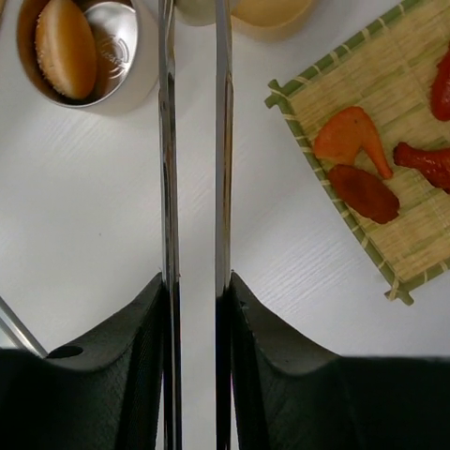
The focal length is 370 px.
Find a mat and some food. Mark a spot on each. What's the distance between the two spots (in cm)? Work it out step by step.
Mat: pixel (431, 235), depth ~ 31.4 cm
Food: pixel (353, 136), depth ~ 29.6 cm
Difference in the image plane ~ 11.0 cm
Depth difference = 31.4 - 29.6 = 1.8 cm
Distance = sqrt(difference in the image plane**2 + depth difference**2) = sqrt(11.0**2 + 1.8**2) = 11.1 cm
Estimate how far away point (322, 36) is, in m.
0.314
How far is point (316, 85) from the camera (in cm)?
31.1
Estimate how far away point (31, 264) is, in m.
0.420
